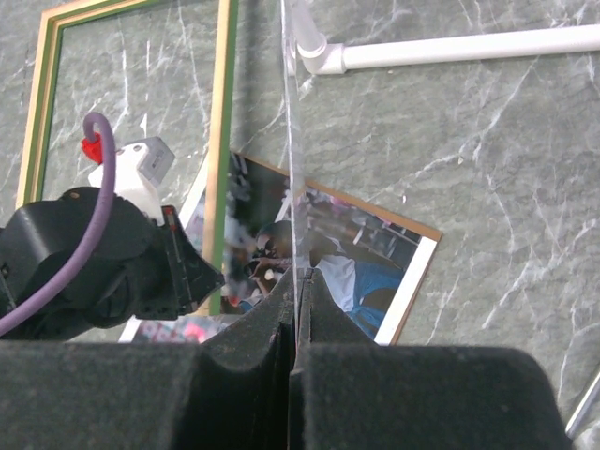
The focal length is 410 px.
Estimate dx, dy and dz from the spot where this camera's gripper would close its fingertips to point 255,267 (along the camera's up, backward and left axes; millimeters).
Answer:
(-32, -332, 53)

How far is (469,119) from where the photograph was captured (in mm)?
437

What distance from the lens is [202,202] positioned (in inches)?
20.27

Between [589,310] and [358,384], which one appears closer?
[358,384]

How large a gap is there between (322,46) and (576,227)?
1.074ft

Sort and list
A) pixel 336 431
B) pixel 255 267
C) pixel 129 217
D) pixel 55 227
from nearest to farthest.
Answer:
1. pixel 336 431
2. pixel 55 227
3. pixel 129 217
4. pixel 255 267

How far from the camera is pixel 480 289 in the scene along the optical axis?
41.0cm

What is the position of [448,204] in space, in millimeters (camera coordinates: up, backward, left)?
(22, -431, -160)

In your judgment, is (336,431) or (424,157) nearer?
(336,431)

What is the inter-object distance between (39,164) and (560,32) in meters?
0.686

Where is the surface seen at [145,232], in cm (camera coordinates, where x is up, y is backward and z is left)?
(-0.4, -26.2, 9.7)

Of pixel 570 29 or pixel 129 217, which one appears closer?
pixel 129 217

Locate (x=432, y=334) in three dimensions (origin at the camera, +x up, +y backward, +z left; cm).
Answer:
(-11.4, -41.7, -13.8)

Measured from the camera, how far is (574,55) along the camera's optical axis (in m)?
0.414

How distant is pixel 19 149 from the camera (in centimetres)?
62.8

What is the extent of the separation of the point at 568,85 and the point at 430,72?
0.471 ft

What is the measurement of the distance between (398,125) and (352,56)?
0.095 meters

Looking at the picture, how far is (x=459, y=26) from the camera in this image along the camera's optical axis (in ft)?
1.495

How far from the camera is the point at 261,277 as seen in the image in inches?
18.79

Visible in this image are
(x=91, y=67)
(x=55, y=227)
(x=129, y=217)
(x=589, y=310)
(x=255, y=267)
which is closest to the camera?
(x=55, y=227)

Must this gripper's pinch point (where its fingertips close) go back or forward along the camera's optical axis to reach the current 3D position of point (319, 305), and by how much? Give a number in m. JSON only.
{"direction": "back", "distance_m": 0.048}

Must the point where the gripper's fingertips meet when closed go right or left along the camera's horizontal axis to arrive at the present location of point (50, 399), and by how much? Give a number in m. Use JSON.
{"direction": "left", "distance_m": 0.021}

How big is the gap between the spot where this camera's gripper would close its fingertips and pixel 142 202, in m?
0.231

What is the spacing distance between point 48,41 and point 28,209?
21.37 inches

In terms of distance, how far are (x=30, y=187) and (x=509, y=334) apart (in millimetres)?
651

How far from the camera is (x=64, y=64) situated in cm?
62.7

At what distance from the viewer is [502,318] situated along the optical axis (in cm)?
40.0
